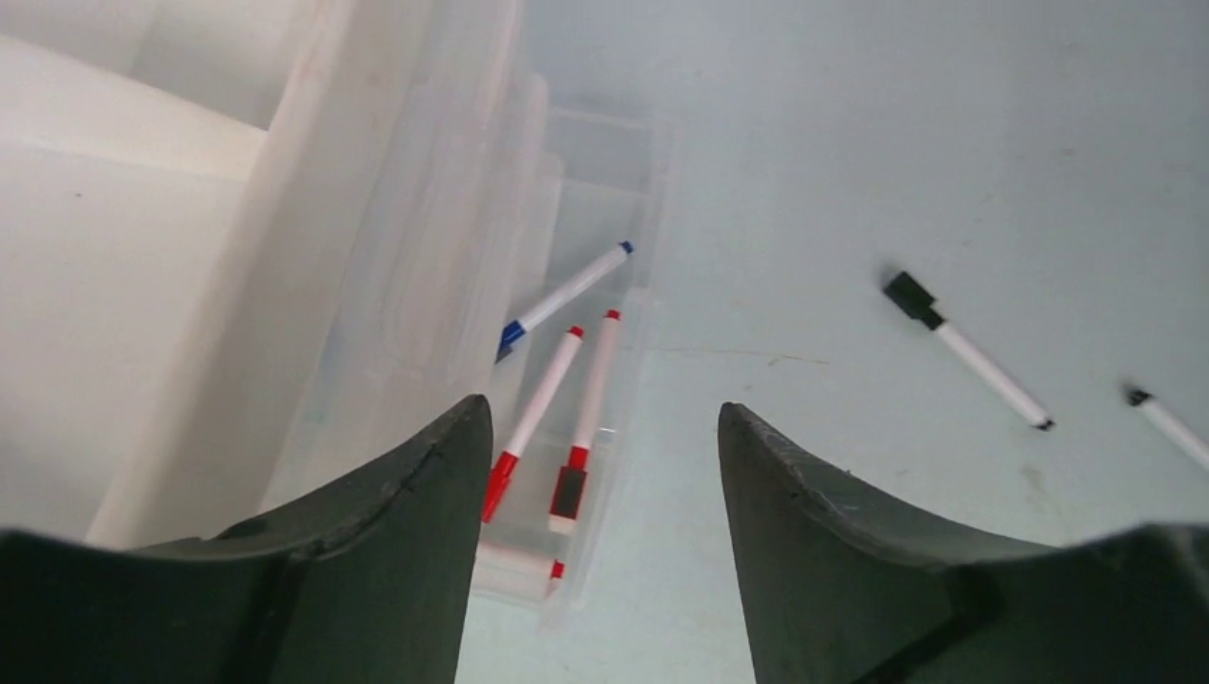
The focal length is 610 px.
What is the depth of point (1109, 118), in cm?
35.0
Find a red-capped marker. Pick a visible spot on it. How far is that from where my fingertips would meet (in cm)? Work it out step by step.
Where the fingertips would meet: at (601, 417), depth: about 14.9 cm
Red-capped marker: at (572, 476), depth: about 28.9 cm
Ahead = object depth - fingertip depth = 28.9 - 14.9 = 14.0 cm
Right of the fingertips: about -1.5 cm
Down from the fingertips: about 4.5 cm
Total distance = sqrt(ahead^2 + right^2 + down^2) = sqrt(14.0^2 + (-1.5)^2 + 4.5^2) = 14.8 cm
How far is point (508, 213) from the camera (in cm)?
27.2
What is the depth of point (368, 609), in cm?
7.6
